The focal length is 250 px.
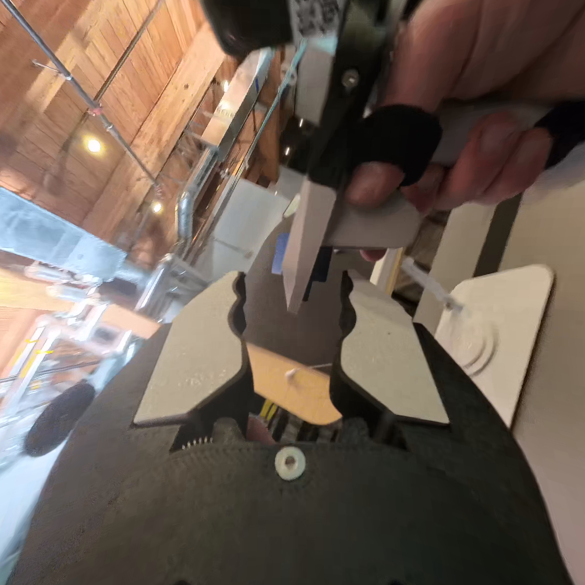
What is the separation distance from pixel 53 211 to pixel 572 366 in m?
3.498

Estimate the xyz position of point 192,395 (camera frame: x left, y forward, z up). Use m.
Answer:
(0.027, 0.065, -0.028)

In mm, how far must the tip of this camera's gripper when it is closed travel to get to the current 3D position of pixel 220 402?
89

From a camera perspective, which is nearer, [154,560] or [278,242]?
[154,560]

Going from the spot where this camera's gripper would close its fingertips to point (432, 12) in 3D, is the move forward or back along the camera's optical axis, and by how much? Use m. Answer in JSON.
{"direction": "back", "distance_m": 0.057}

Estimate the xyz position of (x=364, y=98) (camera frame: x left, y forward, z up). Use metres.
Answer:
(-0.028, 0.095, 0.075)

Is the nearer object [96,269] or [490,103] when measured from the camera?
[490,103]

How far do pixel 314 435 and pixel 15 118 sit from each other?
2.983 m

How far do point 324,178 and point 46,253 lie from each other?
2277 mm

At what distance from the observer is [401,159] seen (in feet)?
0.327

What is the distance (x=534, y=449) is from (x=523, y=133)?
0.273 meters

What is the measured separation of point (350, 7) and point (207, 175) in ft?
12.072

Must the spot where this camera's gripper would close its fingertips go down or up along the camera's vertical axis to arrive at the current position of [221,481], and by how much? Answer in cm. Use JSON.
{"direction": "down", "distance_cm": 4.6}

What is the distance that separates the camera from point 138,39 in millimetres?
2380

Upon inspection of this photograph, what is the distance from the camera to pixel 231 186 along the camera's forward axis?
4.682 metres

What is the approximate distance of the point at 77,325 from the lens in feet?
7.611

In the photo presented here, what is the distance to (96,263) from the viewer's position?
2.073 m

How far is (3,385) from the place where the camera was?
2250 mm

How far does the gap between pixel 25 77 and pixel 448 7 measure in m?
2.672

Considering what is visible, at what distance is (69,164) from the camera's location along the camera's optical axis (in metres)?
2.360

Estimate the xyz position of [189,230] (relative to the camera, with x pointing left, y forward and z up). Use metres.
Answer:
(1.444, 3.456, 0.877)

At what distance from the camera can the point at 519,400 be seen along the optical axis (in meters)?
0.257

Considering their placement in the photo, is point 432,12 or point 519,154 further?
point 519,154

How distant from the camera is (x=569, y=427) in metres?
0.210

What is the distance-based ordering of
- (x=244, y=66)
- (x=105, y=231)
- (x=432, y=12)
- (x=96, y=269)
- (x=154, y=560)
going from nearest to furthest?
(x=154, y=560)
(x=432, y=12)
(x=96, y=269)
(x=105, y=231)
(x=244, y=66)

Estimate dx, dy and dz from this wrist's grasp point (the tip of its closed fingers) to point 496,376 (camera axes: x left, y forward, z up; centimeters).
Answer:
(-23.8, 14.4, -10.9)

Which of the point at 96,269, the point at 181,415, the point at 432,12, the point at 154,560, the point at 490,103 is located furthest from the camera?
the point at 96,269
